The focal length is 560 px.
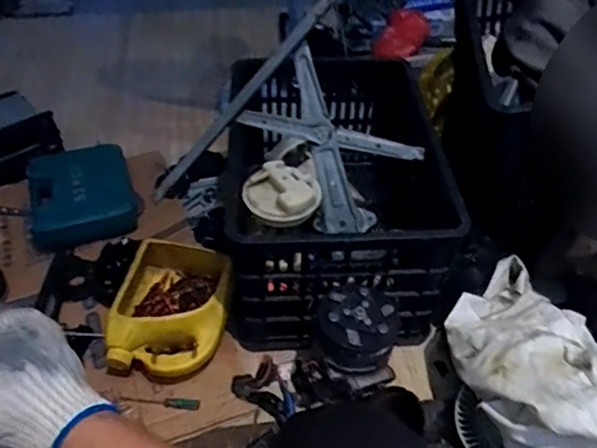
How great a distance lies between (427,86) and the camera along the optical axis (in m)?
1.35

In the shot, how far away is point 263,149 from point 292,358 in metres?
0.46

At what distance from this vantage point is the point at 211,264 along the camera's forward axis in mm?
987

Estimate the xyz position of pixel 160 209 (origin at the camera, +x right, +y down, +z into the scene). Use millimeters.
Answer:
(-286, -30, 1164)

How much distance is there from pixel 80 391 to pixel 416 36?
1.45 meters

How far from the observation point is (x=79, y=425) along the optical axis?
1.107ft

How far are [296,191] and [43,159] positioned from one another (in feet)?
1.74

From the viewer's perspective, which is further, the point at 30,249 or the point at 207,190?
the point at 207,190

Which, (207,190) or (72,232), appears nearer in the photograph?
(72,232)

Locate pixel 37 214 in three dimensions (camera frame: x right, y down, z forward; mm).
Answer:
(-473, -17, 1022)

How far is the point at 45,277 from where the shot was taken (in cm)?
102.6

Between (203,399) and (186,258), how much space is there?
0.24 meters

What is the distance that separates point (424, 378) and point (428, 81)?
72.6cm

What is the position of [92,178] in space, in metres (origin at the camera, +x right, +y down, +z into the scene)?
(-0.389, -0.087, 1.063)

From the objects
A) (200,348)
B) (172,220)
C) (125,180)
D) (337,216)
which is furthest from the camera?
(172,220)

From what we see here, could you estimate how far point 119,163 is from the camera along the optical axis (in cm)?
108.7

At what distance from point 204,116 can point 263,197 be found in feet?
2.13

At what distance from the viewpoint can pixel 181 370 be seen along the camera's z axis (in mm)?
862

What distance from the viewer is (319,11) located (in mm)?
929

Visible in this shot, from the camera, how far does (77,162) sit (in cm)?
109.3

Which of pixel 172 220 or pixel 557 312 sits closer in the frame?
pixel 557 312

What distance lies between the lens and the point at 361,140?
0.93 m

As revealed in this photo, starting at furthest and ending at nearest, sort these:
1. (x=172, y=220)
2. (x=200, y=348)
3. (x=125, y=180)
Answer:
(x=172, y=220), (x=125, y=180), (x=200, y=348)
